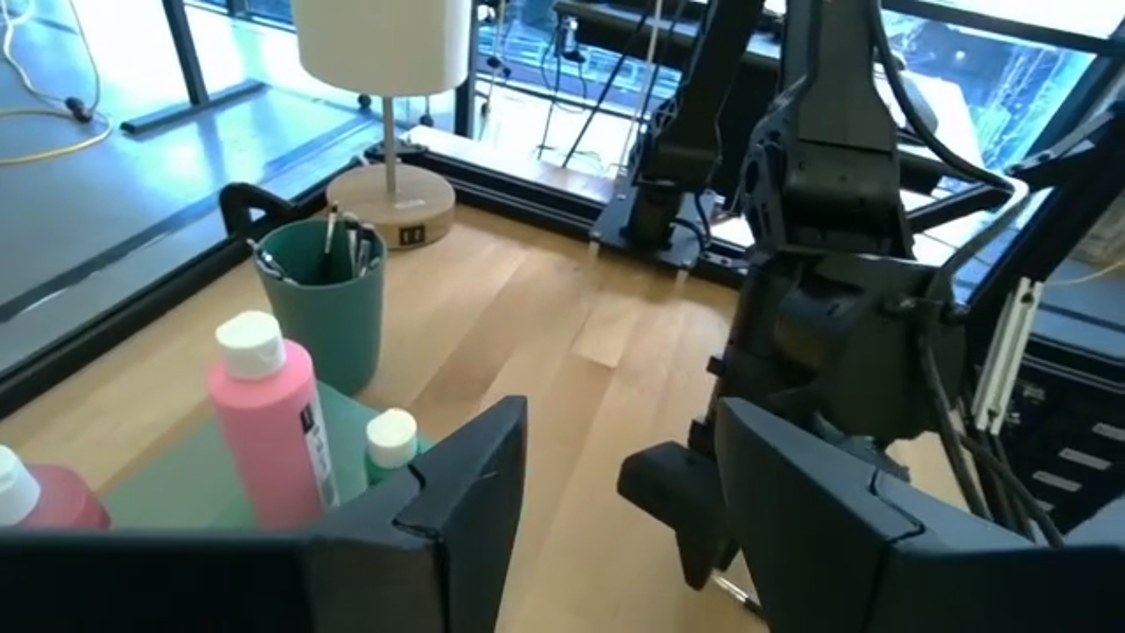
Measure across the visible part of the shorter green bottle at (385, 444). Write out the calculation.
Real size ≈ 3.3 cm
Endpoints: (365, 457), (416, 426)
Apparent size = sqrt((416 - 365)^2 + (457 - 426)^2) = 60 px
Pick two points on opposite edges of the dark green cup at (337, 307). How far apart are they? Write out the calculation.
Real size ≈ 7.4 cm
Endpoints: (272, 303), (382, 310)
Apparent size = sqrt((382 - 272)^2 + (310 - 303)^2) = 110 px
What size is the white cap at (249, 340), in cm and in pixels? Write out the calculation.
Real size ≈ 3.2 cm
Endpoints: (242, 314), (261, 378)
Apparent size = sqrt((261 - 242)^2 + (378 - 314)^2) = 67 px
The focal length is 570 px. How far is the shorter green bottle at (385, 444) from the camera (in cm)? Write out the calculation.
Depth = focal length * real size / apparent size = 570 * 3.3 / 60 = 31.4 cm
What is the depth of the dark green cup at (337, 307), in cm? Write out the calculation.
Depth = focal length * real size / apparent size = 570 * 7.4 / 110 = 38.3 cm
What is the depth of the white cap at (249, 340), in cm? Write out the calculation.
Depth = focal length * real size / apparent size = 570 * 3.2 / 67 = 27.2 cm
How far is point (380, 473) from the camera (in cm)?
32.2
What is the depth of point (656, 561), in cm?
38.8
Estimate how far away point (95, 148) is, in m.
2.275
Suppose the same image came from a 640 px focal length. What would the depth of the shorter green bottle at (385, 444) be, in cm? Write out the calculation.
Depth = focal length * real size / apparent size = 640 * 3.3 / 60 = 35.2 cm
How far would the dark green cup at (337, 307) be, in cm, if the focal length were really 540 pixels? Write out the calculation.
Depth = focal length * real size / apparent size = 540 * 7.4 / 110 = 36.3 cm
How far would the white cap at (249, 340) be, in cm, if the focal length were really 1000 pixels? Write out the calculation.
Depth = focal length * real size / apparent size = 1000 * 3.2 / 67 = 47.8 cm
